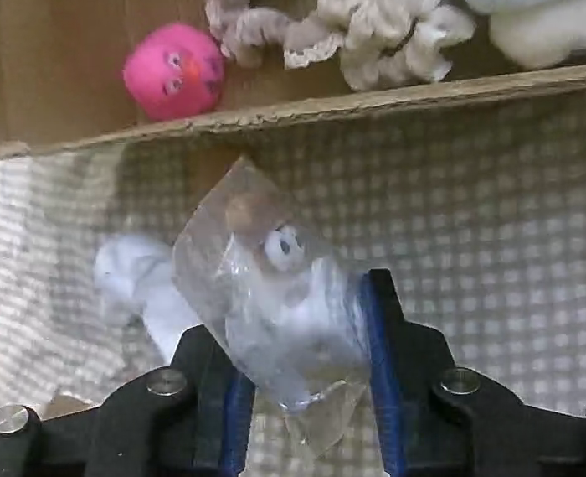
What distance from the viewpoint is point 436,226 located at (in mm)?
155

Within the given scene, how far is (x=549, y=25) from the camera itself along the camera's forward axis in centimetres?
12.5

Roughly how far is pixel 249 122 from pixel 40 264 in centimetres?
19.9

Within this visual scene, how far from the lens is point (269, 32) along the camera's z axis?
0.610ft

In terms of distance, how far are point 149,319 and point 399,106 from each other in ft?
0.413

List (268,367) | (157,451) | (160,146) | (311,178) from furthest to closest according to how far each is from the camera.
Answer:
(160,146) → (311,178) → (268,367) → (157,451)

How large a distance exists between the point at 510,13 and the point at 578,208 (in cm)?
6.0

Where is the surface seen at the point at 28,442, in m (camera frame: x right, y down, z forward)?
(-0.041, 0.033, 0.069)

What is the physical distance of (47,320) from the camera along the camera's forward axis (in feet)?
0.848

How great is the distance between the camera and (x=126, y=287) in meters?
0.190

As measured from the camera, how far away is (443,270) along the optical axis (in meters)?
0.155

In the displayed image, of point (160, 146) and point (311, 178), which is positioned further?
point (160, 146)

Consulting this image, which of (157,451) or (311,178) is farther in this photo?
(311,178)

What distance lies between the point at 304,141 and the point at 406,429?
12.0cm

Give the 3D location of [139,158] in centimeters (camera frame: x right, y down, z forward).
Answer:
(-6.8, -3.4, 21.8)

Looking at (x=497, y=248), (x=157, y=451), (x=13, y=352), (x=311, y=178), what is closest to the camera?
(x=157, y=451)

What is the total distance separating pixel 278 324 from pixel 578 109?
10.5cm

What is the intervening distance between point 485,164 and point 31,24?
7.63 inches

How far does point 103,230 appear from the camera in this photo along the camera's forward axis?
224 mm

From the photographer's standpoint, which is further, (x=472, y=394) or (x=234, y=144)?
(x=234, y=144)

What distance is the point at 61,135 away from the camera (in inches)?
8.31

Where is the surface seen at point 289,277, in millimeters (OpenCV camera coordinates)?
(-1, 8, 103)

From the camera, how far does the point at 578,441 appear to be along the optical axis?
0.231 ft
